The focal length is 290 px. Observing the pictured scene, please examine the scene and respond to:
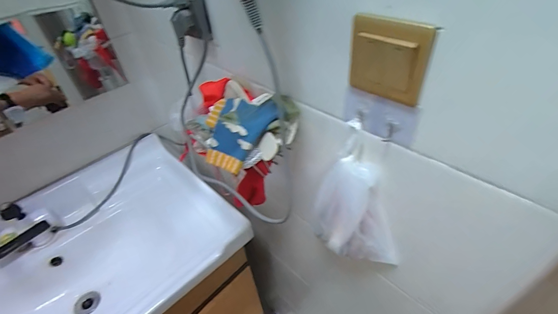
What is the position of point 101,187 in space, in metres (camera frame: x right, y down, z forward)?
(-0.538, 0.092, 0.894)

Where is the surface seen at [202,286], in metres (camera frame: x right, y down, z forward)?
(-0.180, 0.305, 0.697)

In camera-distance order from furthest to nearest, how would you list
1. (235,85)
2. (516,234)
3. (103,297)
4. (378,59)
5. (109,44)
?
(109,44) → (103,297) → (235,85) → (516,234) → (378,59)

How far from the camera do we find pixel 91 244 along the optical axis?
84.3cm

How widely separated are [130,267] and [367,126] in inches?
32.00

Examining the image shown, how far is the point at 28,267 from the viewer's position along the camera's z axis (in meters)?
0.777

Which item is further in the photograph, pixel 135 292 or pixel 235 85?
pixel 135 292

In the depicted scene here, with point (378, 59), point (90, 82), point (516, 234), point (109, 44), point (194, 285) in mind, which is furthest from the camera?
point (90, 82)

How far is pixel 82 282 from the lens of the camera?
822 millimetres

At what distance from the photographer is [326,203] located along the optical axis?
48.6cm

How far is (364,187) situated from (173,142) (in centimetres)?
79.8

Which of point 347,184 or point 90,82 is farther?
point 90,82

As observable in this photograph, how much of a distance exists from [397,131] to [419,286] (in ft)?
0.989

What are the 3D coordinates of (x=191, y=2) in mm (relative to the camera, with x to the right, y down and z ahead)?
(-152, -267, 510)

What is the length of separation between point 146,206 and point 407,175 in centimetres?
77.0

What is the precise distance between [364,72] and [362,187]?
0.170 metres

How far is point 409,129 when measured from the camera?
1.128 ft

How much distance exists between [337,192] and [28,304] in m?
0.861

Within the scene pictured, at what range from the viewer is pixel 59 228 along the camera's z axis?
32.99 inches

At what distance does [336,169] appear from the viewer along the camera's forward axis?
0.433m

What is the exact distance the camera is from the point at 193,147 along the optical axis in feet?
1.818

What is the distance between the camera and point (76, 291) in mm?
813

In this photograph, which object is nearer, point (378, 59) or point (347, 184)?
point (378, 59)
